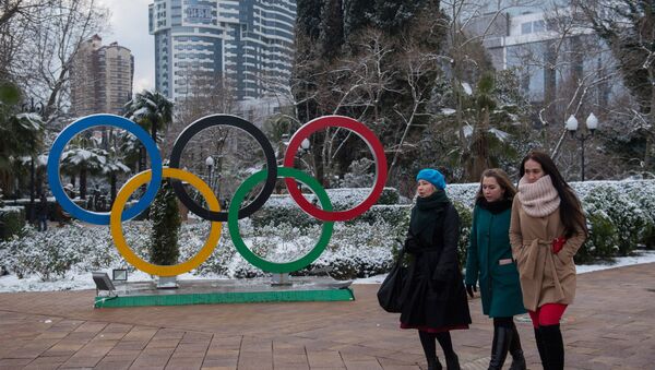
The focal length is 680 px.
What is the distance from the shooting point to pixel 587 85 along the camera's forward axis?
22422 millimetres

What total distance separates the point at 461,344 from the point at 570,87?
2635 centimetres

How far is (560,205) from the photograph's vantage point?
14.3 ft

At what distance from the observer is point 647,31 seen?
80.5 feet

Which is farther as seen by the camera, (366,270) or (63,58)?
(63,58)

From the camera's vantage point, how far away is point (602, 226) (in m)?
12.5

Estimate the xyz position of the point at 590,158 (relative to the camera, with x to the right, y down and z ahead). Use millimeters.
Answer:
(12047, -1202, 31062)

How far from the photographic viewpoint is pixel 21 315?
27.0 ft

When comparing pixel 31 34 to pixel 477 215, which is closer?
pixel 477 215

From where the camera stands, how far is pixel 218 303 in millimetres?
9000

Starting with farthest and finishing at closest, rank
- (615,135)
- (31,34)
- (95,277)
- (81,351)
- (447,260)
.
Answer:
(615,135) → (31,34) → (95,277) → (81,351) → (447,260)

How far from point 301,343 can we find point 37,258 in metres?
6.69

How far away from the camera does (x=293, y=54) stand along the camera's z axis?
30375 millimetres

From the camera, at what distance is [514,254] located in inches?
177

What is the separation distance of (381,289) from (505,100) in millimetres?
26771

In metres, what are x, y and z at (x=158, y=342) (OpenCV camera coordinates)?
(-1.64, 1.53, 6.58)

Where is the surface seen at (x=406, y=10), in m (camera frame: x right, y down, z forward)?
(3.27, -7.22, 27.97)

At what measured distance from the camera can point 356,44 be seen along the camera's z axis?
2739cm

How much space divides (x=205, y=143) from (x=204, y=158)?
36.8 inches

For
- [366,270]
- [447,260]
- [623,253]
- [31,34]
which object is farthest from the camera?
[31,34]

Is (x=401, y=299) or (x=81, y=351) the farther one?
(x=81, y=351)

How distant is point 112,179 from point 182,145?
25.7 metres

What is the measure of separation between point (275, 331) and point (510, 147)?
628 inches
